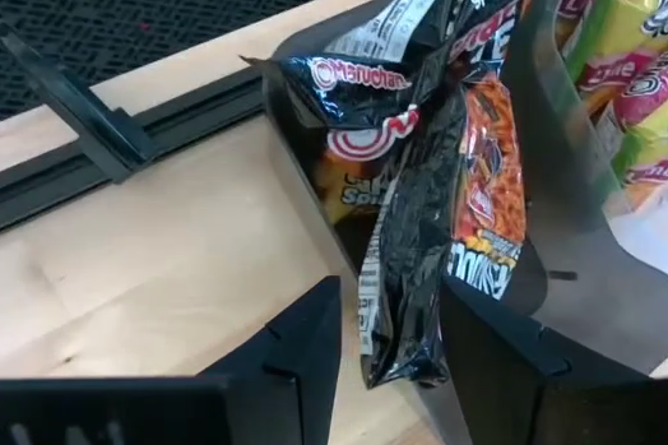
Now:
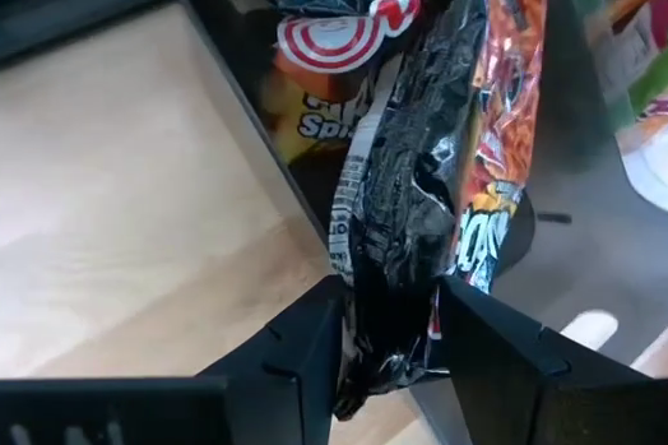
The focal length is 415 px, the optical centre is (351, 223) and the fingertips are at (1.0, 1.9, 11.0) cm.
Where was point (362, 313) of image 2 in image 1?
[381, 326]
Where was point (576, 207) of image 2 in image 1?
[580, 265]
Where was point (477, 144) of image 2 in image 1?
[465, 196]
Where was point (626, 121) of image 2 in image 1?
[613, 188]
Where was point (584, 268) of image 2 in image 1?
[591, 320]
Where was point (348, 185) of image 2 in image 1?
[375, 237]
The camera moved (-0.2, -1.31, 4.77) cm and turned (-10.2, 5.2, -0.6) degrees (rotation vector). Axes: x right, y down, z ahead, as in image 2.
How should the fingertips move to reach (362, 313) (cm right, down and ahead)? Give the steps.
Same point in image 1: (381, 326)
Lens distortion: small
With the camera's turn undone = (381, 326) rotated by (10.2, -5.2, 0.6) degrees = (342, 250)
Disparity in y = 250 - 313 = -63 px
Pixels from centre = 250 - 223 = 27 px
Depth = (focal length * move down - pixels from centre * move ahead) / disparity = (415 * (-1.31) - 27 * 4.77) / (-63) = (-543.65 - 128.79) / (-63) = -672.44 / (-63) = 10.7 cm
Right of the camera = (x - centre x) * depth / focal length = (362 - 351) * 10.7 / 415 = 0.3 cm
Down from the camera = (y - centre y) * depth / focal length = (313 - 223) * 10.7 / 415 = 2.3 cm
From the fingertips = (right, down, depth) - fingertips = (0.3, 2.3, 10.7) - (1.0, 1.9, 11.0) = (-0.7, 0.4, -0.3) cm
Would closing now pinch that exact spot? yes
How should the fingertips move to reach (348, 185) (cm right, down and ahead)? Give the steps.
Same point in image 1: (375, 237)
Lens distortion: small
With the camera's turn undone = (375, 237) rotated by (10.2, -5.2, 0.6) degrees = (337, 163)
Disparity in y = 163 - 185 = -22 px
Pixels from centre = 163 - 223 = -60 px
Depth = (focal length * move down - pixels from centre * move ahead) / disparity = (415 * (-1.31) - (-60) * 4.77) / (-22) = (-543.65 - (-286.2)) / (-22) = -257.45 / (-22) = 11.7 cm
Right of the camera = (x - centre x) * depth / focal length = (348 - 351) * 11.7 / 415 = -0.1 cm
Down from the camera = (y - centre y) * depth / focal length = (185 - 223) * 11.7 / 415 = -1.1 cm
From the fingertips = (right, down, depth) - fingertips = (-0.1, -1.1, 11.7) - (1.0, 1.9, 11.0) = (-1.1, -3.0, 0.7) cm
Would closing now pinch that exact spot? no
